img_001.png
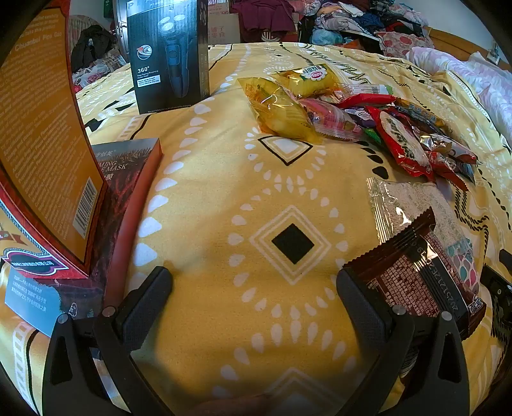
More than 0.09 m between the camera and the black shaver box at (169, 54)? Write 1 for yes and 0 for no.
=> 1
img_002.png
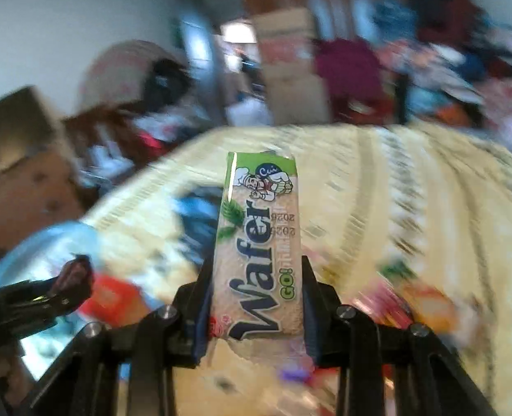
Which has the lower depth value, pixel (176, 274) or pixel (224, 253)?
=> pixel (224, 253)
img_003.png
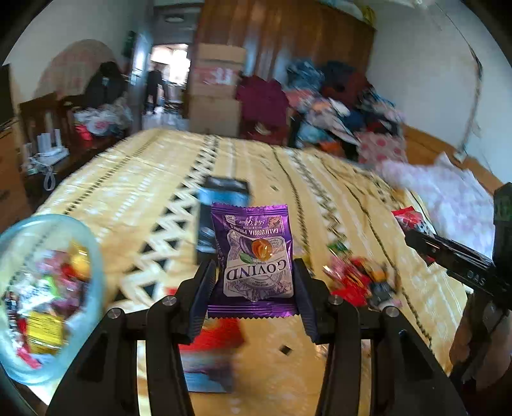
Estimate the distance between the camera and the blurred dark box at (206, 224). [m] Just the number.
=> 0.361
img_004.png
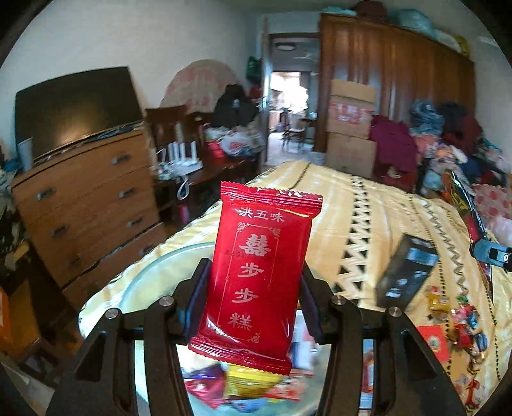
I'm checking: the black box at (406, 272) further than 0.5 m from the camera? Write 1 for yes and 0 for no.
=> 0
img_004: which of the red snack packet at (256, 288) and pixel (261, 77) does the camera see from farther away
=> pixel (261, 77)
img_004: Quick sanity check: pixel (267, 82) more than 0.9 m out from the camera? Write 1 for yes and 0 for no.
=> 1
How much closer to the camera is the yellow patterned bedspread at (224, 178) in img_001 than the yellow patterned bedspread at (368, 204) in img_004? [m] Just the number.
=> 0.710
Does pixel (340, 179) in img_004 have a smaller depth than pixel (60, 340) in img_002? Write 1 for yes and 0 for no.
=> 0
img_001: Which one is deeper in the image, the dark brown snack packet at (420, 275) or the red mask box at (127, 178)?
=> red mask box
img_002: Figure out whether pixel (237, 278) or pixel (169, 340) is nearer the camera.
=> pixel (169, 340)
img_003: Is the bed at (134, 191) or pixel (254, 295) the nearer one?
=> pixel (254, 295)
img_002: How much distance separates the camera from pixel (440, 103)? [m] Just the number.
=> 1.127
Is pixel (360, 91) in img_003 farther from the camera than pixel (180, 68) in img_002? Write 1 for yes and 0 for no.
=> 0
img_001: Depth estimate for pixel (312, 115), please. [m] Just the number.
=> 0.172
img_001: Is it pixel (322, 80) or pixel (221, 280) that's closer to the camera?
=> pixel (221, 280)
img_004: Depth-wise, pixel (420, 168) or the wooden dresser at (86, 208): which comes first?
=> wooden dresser at (86, 208)
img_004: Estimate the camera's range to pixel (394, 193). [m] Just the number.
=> 1.013
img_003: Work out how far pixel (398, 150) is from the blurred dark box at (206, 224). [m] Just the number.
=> 1.495
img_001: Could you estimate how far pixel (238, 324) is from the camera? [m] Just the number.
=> 0.080
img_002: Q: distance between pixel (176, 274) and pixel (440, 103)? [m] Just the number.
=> 1.617
